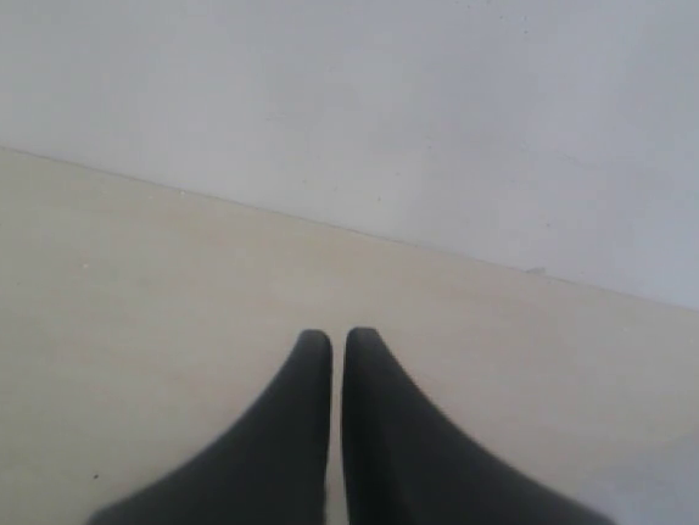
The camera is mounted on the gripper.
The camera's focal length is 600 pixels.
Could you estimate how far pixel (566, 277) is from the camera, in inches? 29.9 inches
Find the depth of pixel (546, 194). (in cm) 69.7 centimetres
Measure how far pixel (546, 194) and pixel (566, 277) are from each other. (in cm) 12.4 centimetres
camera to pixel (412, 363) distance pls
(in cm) 52.1 centimetres
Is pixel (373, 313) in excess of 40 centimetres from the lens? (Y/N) Y
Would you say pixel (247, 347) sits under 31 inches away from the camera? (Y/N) Y
